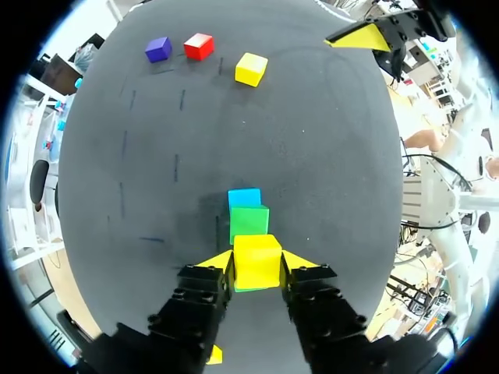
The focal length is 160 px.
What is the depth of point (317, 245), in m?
0.20
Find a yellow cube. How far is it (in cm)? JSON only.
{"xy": [252, 65], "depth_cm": 14.9}
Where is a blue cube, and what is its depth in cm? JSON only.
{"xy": [246, 198], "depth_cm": 15.4}
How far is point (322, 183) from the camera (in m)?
0.20
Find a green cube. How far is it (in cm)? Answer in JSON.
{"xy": [248, 221], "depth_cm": 12.5}
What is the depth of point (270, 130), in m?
0.19
